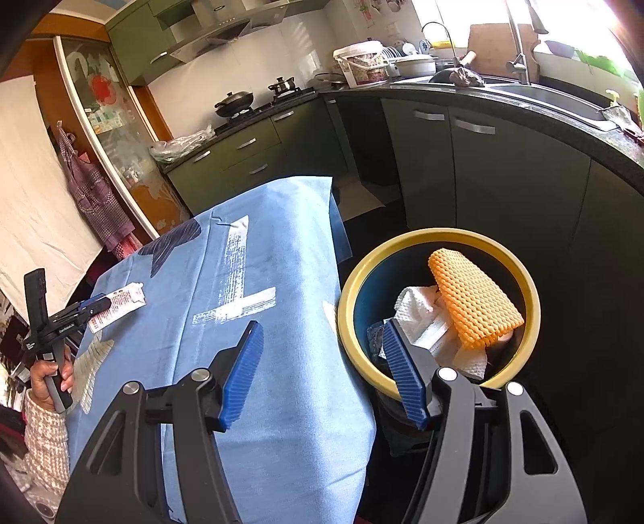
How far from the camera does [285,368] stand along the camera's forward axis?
19.4 centimetres

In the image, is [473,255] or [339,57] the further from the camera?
[339,57]

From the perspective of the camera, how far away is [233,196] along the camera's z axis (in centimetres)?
178.6

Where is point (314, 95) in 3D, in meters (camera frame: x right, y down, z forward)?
(-0.040, -1.195, 1.439)

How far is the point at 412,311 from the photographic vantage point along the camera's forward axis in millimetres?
263

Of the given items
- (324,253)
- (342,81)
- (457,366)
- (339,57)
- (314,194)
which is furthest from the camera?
(342,81)

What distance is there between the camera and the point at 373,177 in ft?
4.504

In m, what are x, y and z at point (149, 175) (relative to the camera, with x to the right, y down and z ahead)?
(-1.172, -0.622, 1.328)

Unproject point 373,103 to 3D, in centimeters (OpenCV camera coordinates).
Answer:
(22.2, -67.5, 85.3)

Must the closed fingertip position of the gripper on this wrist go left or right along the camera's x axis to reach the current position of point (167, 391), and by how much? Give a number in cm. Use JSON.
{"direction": "left", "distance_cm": 5.3}

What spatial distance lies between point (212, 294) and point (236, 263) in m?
0.056

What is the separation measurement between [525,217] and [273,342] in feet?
1.821

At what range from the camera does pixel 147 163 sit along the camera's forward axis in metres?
1.316

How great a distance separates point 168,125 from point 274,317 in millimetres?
2374

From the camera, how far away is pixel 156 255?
0.455 meters

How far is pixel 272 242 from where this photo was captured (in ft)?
1.071

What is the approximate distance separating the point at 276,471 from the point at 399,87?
941 millimetres

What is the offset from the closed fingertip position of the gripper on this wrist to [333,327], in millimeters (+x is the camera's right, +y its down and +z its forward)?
(13, 26, 120)

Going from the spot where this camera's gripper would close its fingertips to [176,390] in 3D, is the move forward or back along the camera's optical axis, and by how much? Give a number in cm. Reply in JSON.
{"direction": "back", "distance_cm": 6.7}

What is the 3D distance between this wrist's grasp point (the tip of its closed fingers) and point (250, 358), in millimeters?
45

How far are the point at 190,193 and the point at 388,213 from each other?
1.458 metres

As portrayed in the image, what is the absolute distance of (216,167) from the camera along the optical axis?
161.0 centimetres

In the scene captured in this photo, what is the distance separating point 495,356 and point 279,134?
70.10 inches

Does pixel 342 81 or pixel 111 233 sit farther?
pixel 342 81

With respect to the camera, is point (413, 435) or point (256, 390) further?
point (413, 435)

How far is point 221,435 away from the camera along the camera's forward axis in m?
0.161

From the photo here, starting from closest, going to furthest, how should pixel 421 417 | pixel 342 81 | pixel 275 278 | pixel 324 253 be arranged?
pixel 421 417 → pixel 275 278 → pixel 324 253 → pixel 342 81
